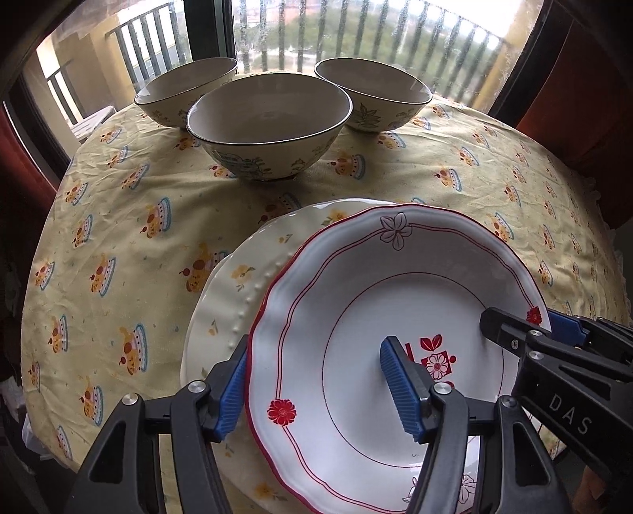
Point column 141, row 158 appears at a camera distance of 20.8 cm.
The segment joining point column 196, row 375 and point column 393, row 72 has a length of 35.4 cm.
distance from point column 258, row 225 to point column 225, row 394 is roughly 13.8 cm
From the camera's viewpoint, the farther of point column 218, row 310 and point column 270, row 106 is point column 270, row 106.
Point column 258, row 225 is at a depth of 18.4 cm.
